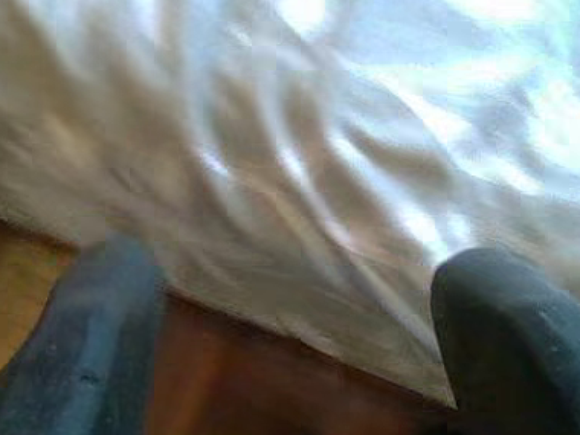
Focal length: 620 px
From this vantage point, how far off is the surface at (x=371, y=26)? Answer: 259 mm
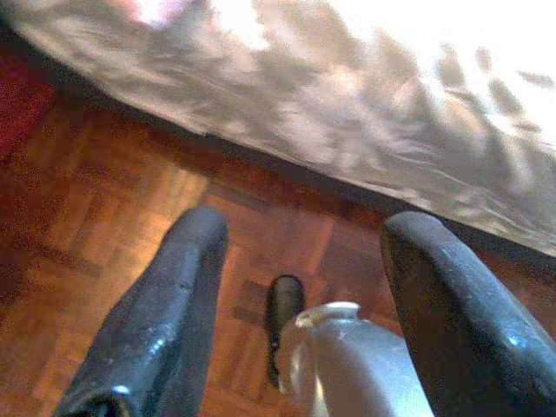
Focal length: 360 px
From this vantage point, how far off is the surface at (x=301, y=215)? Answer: 699 mm
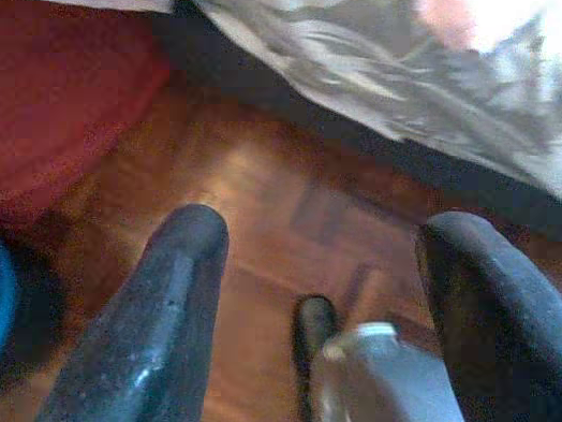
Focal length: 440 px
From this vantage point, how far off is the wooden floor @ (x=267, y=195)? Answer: 685 mm
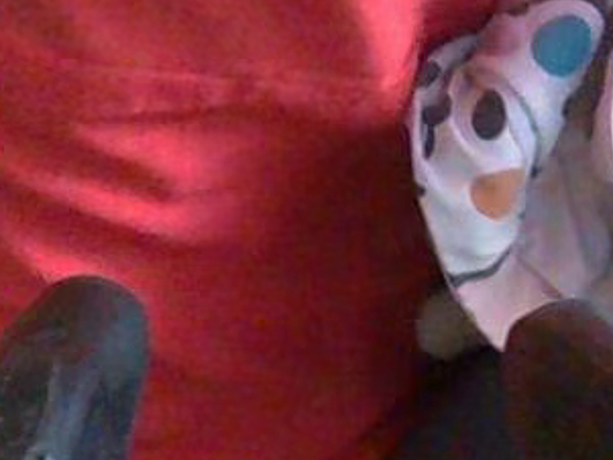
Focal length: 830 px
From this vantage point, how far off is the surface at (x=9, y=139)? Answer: 265 mm
